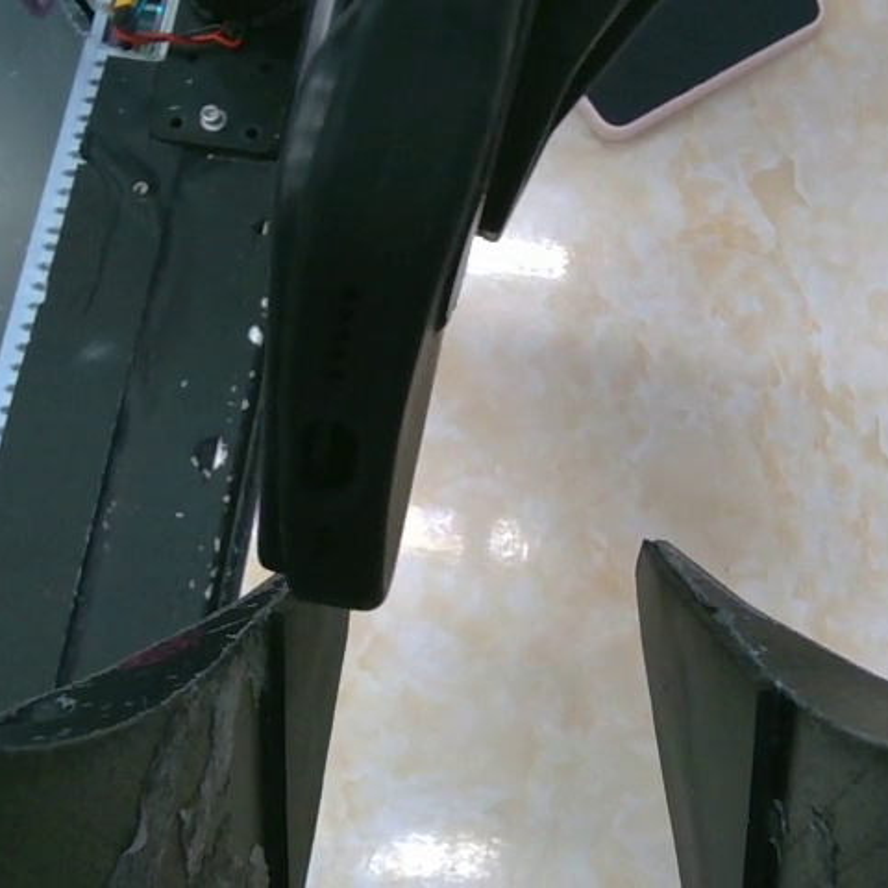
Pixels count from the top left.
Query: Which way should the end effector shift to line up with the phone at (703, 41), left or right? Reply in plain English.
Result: With the gripper as reference, the phone at (703, 41) sits to the right.
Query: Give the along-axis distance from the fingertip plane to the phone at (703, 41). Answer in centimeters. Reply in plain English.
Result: Measured along the approach axis, the fingertips are short of the phone at (703, 41) by 37.5cm.
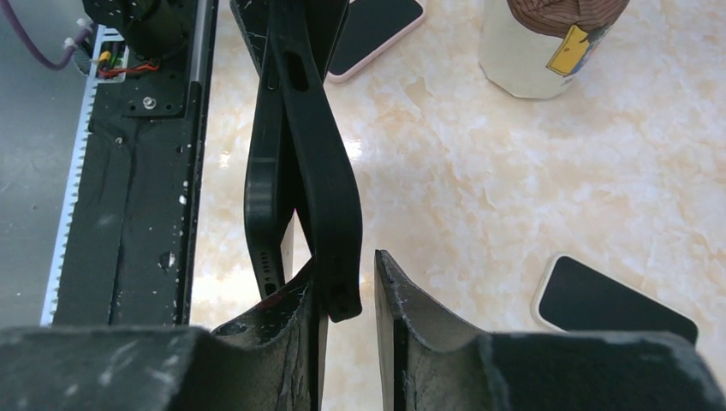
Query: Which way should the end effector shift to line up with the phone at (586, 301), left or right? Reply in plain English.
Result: With the gripper as reference, the phone at (586, 301) sits to the right.
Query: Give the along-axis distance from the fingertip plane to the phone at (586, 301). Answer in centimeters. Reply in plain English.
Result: Measured along the approach axis, the fingertips are short of the phone at (586, 301) by 8.0cm.
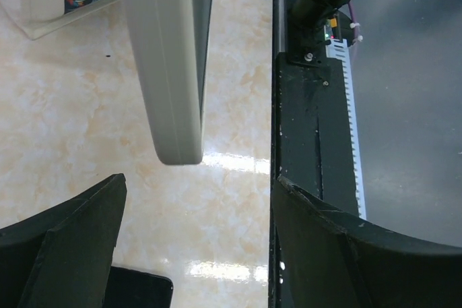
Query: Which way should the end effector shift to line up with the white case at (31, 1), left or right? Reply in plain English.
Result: With the gripper as reference, the white case at (31, 1) sits to the left.
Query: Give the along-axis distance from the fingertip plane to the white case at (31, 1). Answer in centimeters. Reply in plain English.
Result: Measured along the approach axis, the fingertips are short of the white case at (31, 1) by 30.6cm.
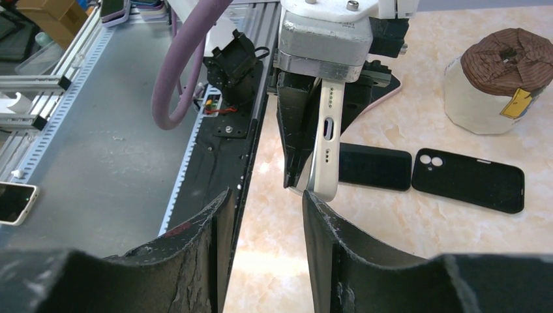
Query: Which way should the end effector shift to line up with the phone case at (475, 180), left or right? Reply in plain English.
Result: With the gripper as reference, the phone case at (475, 180) sits to the right.
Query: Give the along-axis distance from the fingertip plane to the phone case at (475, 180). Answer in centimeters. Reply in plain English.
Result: Measured along the approach axis, the fingertips are short of the phone case at (475, 180) by 17.2cm.
